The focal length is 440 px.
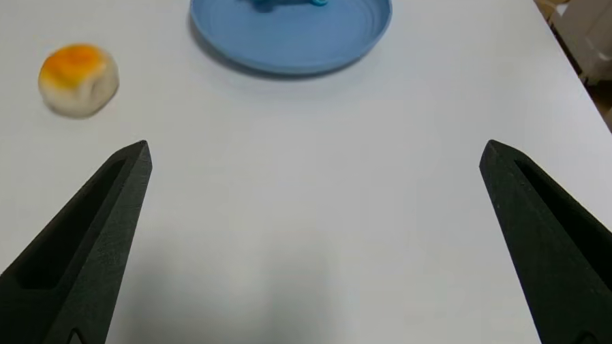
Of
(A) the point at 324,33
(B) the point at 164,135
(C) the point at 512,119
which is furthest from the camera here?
(A) the point at 324,33

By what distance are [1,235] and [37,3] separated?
0.288 meters

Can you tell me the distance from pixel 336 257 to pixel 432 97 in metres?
0.189

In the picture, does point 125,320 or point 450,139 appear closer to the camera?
point 125,320

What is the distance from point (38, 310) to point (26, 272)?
0.011 m

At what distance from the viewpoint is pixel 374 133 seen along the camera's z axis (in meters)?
0.380

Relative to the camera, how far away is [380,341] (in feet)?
0.908

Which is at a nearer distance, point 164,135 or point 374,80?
point 164,135

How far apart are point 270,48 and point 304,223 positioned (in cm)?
19.6

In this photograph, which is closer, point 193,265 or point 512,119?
point 193,265

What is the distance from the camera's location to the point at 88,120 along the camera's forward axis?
0.364 meters

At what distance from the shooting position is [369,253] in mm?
312

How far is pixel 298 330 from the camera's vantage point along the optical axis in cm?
27.7

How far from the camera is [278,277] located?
29.6 cm

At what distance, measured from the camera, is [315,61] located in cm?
39.9

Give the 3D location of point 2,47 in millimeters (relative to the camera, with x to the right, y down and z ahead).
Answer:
(-297, -122, 411)

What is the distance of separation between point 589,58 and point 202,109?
52.21 inches

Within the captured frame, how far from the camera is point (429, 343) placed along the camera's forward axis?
279 millimetres

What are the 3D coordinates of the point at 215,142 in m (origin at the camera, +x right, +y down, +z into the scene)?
(-0.075, -0.025, 0.361)

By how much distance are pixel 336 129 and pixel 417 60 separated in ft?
0.415

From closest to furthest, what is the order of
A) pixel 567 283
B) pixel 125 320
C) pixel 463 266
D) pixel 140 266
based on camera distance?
pixel 567 283, pixel 125 320, pixel 140 266, pixel 463 266

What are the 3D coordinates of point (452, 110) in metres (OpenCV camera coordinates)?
(0.130, -0.055, 0.404)

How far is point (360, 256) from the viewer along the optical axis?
310mm
